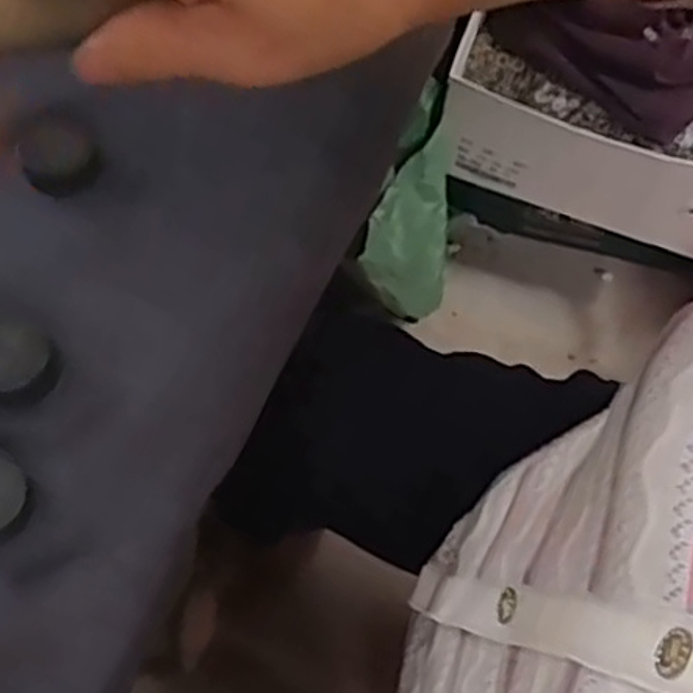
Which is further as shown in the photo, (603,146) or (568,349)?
(568,349)

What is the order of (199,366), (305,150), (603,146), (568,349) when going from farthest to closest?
(568,349) → (603,146) → (305,150) → (199,366)

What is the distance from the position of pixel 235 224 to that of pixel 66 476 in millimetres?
126

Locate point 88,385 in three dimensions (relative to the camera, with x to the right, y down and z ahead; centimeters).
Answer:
(-9.9, 1.5, 34.9)

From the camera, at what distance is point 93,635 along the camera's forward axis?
308mm

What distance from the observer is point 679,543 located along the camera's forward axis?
0.235 meters

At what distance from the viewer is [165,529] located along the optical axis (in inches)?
12.97

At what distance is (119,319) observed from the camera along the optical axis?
0.364 metres

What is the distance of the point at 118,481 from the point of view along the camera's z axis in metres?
0.332

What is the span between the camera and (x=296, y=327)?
377 millimetres

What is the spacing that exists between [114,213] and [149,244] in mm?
20

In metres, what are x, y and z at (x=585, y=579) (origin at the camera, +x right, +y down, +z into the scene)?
(0.069, 0.067, 0.269)

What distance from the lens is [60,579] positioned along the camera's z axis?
12.29 inches

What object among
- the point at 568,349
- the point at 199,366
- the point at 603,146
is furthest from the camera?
the point at 568,349

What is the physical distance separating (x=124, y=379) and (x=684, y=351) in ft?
0.654

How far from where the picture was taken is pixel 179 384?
0.354m

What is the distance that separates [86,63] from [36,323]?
0.120 m

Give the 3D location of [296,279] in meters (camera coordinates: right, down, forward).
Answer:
(-0.021, -0.028, 0.384)

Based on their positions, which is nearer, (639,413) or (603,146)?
(639,413)

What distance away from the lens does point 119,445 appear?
1.112ft

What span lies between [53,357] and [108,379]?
0.023 meters

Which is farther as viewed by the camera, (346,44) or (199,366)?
(199,366)

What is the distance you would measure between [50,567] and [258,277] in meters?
0.141
